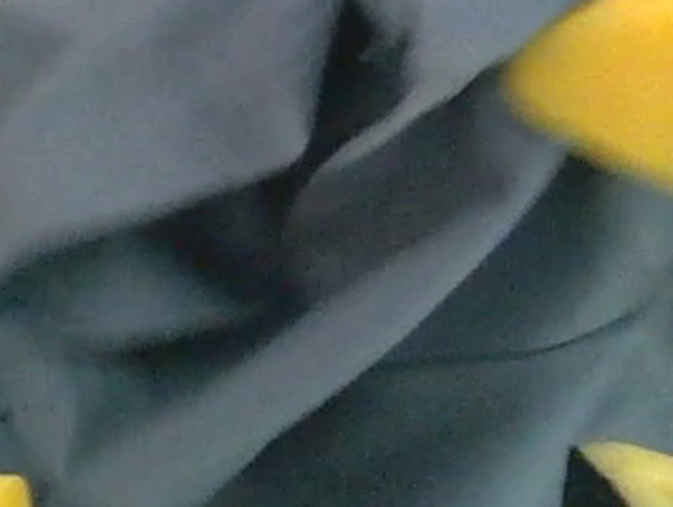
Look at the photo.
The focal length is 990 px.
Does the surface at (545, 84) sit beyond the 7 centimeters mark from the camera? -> Yes
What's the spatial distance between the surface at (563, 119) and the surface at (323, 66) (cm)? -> 4.2 centimeters
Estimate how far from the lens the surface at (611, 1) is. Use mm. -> 153 millimeters
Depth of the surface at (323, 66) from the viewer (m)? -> 0.172 meters
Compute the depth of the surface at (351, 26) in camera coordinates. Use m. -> 0.173 meters
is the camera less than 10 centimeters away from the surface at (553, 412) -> No
